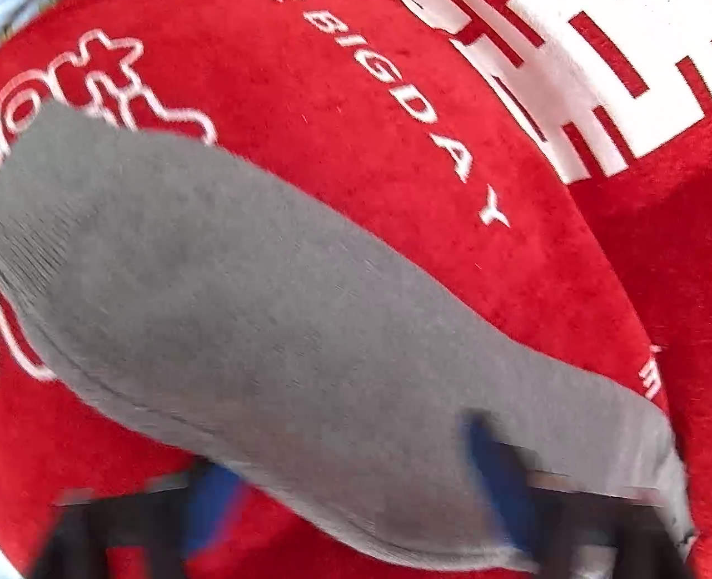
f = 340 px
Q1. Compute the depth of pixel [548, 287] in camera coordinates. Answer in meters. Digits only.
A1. 0.231

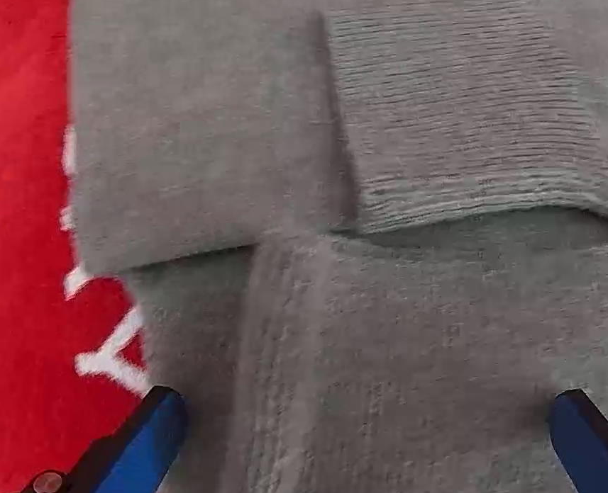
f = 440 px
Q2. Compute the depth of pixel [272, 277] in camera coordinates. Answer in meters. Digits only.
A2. 0.119

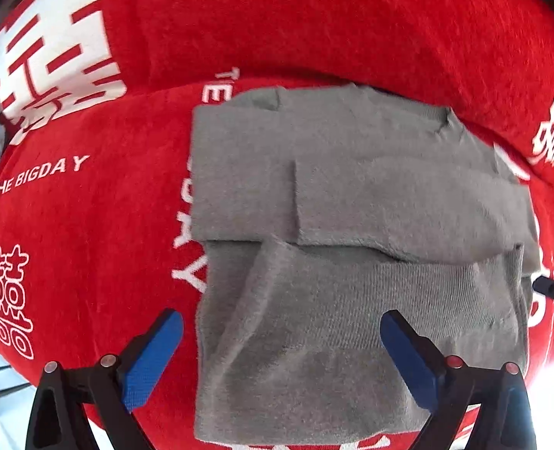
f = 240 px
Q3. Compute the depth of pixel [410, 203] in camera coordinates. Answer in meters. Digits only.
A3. 0.190

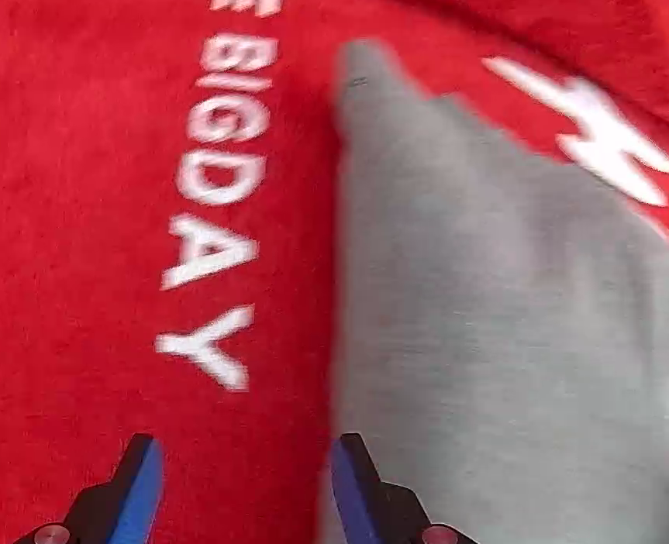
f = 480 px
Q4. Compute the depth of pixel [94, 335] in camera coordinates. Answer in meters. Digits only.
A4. 0.170

